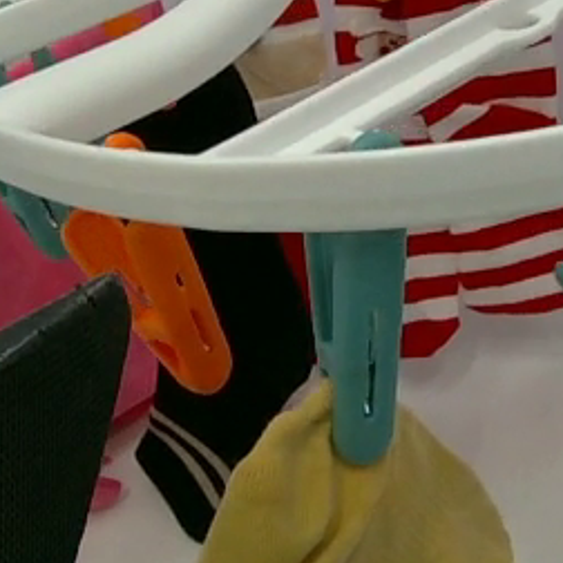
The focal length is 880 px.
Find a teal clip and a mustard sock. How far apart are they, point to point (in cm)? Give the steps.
Teal clip: at (354, 269), depth ≈ 18.5 cm
Mustard sock: at (329, 552), depth ≈ 20.6 cm
Difference in the image plane ≈ 6.9 cm
Depth difference = 20.6 − 18.5 = 2.1 cm
Total distance = √(difference in the image plane² + depth difference²) = √(6.9² + 2.1²) = 7.2 cm
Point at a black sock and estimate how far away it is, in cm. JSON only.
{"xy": [199, 436], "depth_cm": 47.9}
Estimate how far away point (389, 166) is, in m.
0.165
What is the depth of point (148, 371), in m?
0.579
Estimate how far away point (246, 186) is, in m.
0.172
